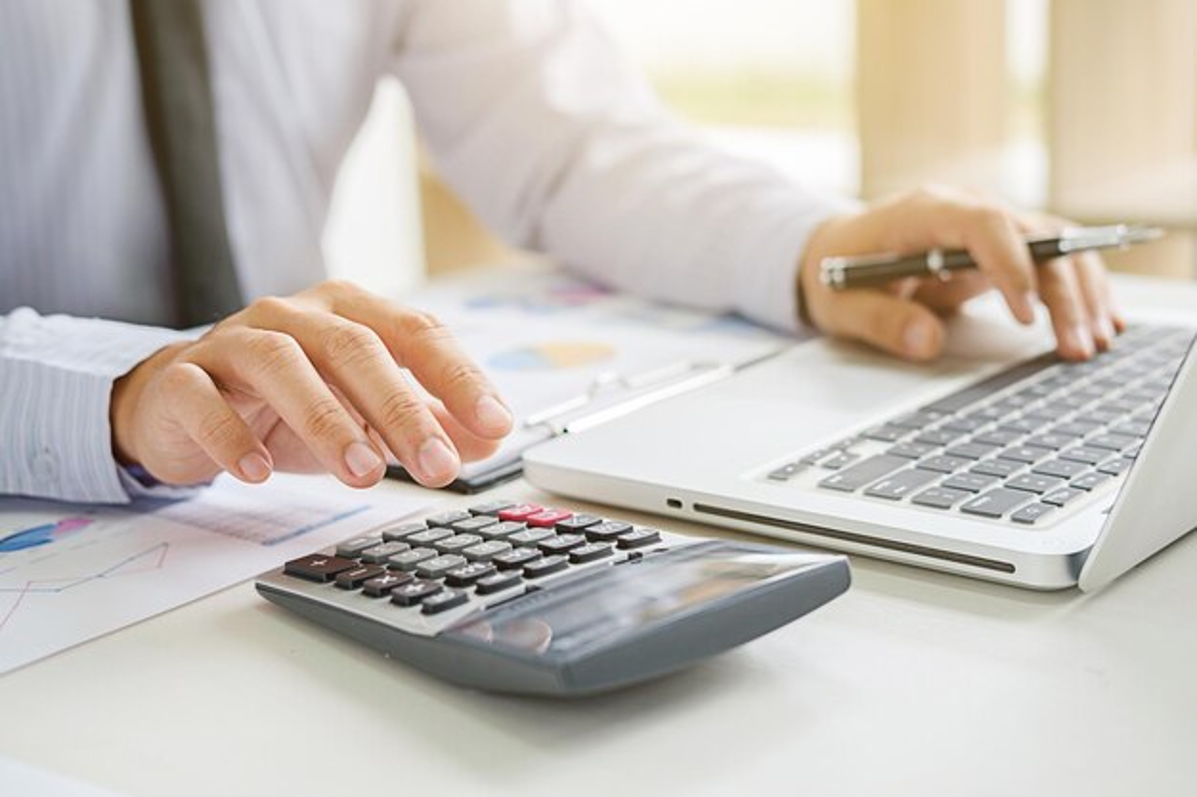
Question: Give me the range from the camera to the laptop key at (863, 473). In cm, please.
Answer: around 88.6 cm

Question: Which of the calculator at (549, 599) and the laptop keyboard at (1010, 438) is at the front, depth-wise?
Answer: the calculator

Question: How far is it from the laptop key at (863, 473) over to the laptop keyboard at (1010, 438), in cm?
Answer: around 7.1 cm

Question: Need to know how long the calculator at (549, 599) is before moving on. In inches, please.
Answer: around 7.4 in

